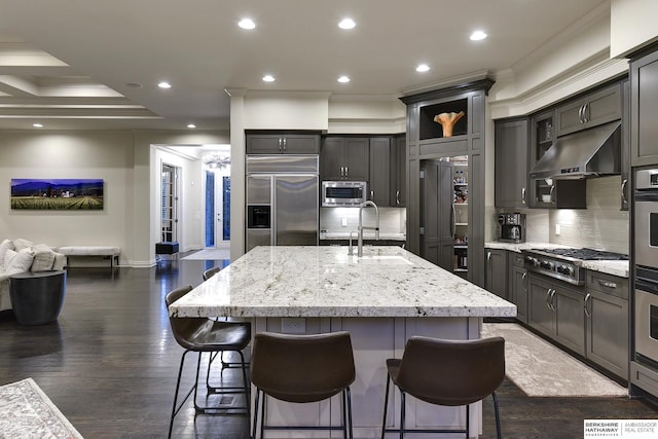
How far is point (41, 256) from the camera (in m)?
4.883
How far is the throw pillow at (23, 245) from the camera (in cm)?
528.3
